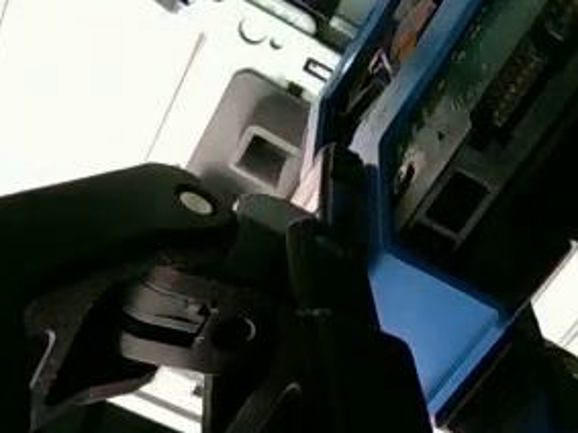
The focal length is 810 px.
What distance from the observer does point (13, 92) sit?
0.496 meters

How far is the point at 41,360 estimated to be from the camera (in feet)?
0.304

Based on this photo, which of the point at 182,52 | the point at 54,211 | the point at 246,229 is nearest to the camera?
the point at 54,211

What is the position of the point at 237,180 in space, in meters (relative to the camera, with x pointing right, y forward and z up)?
(-0.030, 0.496, 0.021)

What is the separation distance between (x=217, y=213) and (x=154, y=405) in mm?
511

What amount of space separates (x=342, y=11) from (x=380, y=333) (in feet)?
0.702

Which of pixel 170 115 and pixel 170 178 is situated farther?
pixel 170 115

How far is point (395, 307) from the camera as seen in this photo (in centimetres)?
13.0

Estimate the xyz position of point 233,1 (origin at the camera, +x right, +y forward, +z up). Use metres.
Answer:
(-0.018, 0.281, 0.072)

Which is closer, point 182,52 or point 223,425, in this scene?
point 223,425

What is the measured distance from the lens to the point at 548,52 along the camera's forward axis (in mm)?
119

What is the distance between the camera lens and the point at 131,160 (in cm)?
50.7

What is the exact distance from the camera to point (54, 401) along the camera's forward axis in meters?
0.098

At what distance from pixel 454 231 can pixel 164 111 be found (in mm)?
380

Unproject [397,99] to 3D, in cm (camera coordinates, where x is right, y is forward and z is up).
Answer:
(2.2, 16.5, 2.3)

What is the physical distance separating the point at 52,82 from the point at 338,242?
0.406 meters

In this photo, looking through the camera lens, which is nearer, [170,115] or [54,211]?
[54,211]

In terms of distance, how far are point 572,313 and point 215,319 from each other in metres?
0.462

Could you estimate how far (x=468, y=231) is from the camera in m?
0.129

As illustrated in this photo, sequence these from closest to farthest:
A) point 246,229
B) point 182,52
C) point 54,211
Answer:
point 54,211 < point 246,229 < point 182,52

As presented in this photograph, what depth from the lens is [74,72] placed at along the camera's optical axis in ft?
1.594

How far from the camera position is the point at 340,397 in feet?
0.276

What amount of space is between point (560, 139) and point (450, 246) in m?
0.024
